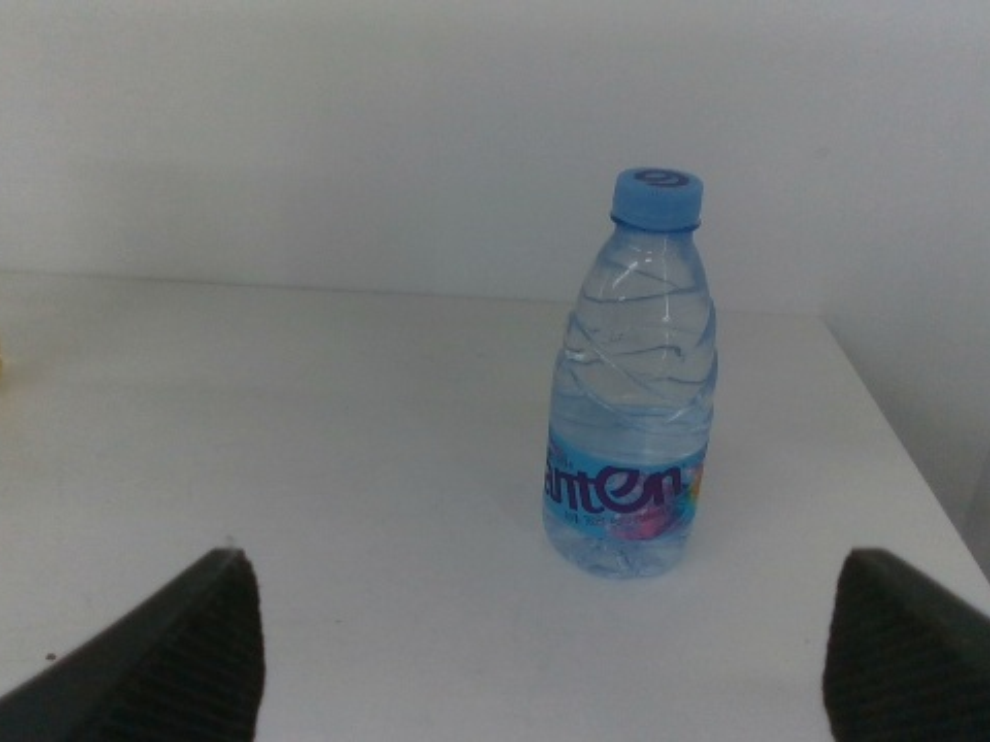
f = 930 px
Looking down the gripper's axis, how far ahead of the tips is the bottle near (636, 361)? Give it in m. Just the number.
0.230
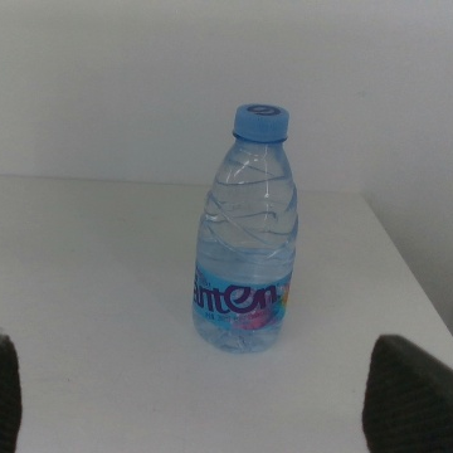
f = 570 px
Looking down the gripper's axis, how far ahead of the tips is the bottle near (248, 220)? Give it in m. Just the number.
0.231
